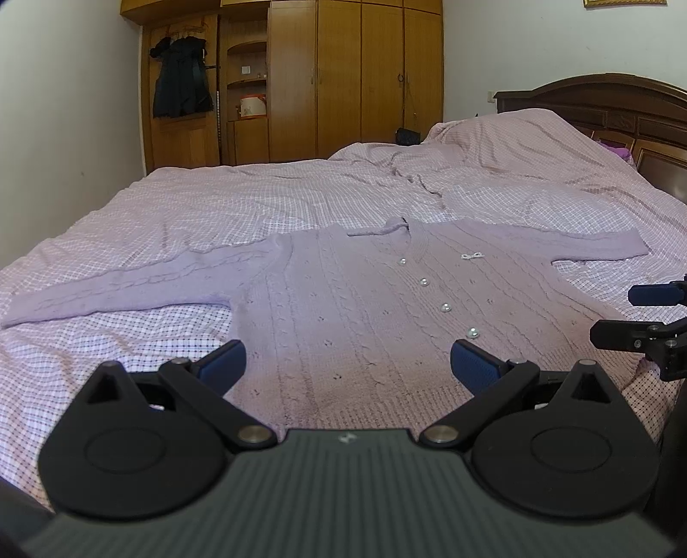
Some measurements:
From where this photo was taken, how far away is the spot at [317, 168]? Answer in meters. Round it.
1.28

Quick check: how far is the spot at [397, 412] from the spot at [317, 168]? Answer in meters. Round it.
1.20

I'm wondering how far the spot at [391, 397] is from the spot at [250, 338]. Answer in meters. Round it.
0.14

